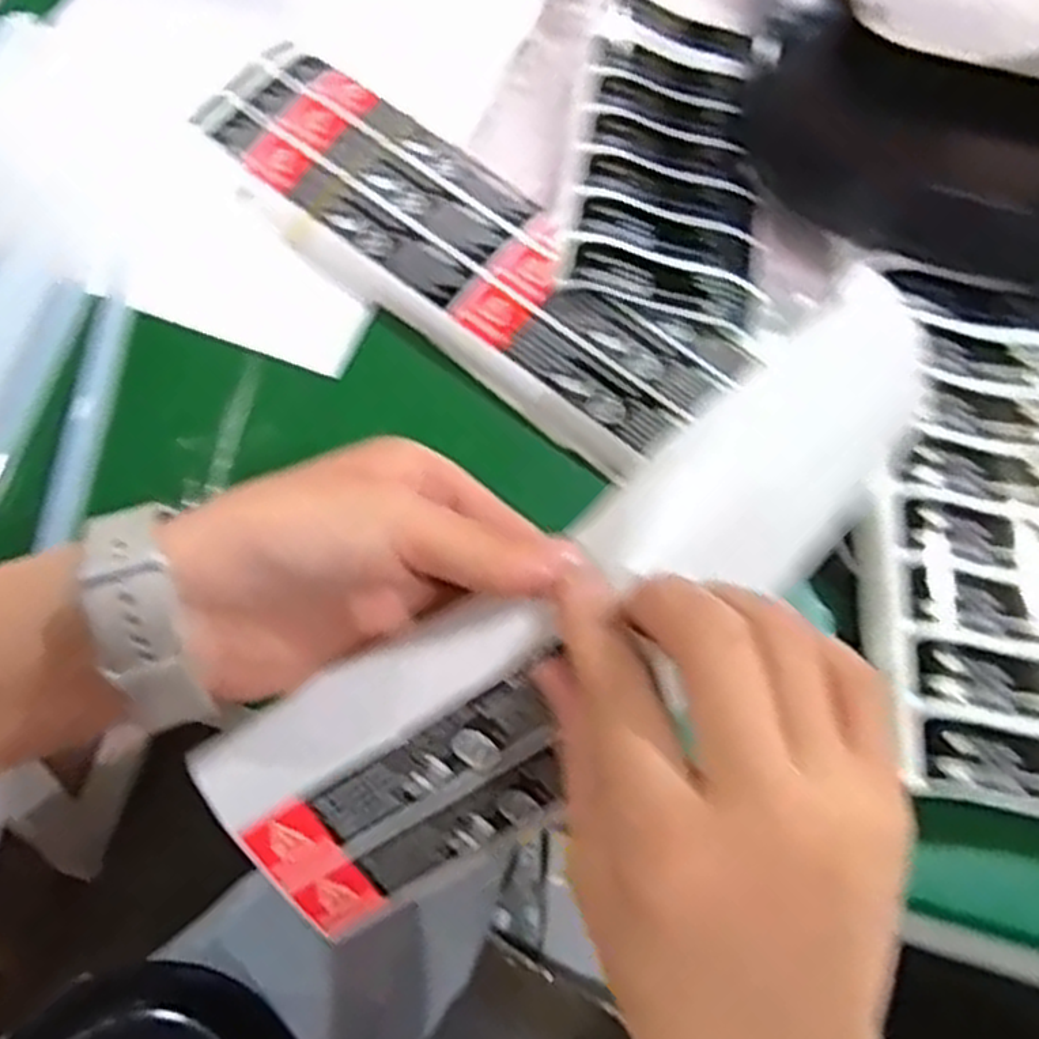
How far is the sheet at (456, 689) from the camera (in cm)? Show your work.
Edges: (247, 860), (923, 368)
Physical size ≈ 24.2 cm
Apparent size = √((923 - 247)² + (860 - 368)²) = 836 px
Focal length ≈ 1060 px
Distance from the camera = focal length × physical size / apparent size = 1060 × 24.2 / 836 = 30.7 cm
